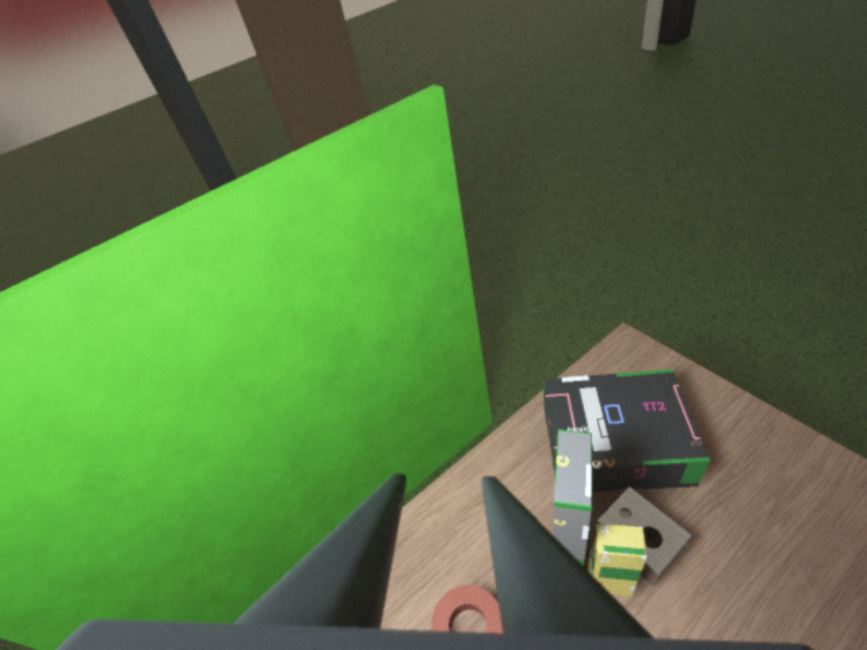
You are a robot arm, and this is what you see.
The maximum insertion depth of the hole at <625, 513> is 6mm.
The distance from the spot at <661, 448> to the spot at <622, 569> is 125mm.
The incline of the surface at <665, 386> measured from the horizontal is 0°.
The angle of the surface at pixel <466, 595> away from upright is 90°.
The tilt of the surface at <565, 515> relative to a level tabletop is 90°.
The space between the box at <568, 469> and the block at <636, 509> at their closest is 12mm.
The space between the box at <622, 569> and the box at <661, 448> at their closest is 69mm.
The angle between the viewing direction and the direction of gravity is 45°.
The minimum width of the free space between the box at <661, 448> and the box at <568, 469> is 31mm.
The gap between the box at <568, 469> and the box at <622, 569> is 7mm.
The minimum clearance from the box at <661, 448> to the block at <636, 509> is 10mm.
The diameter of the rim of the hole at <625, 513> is 10mm.
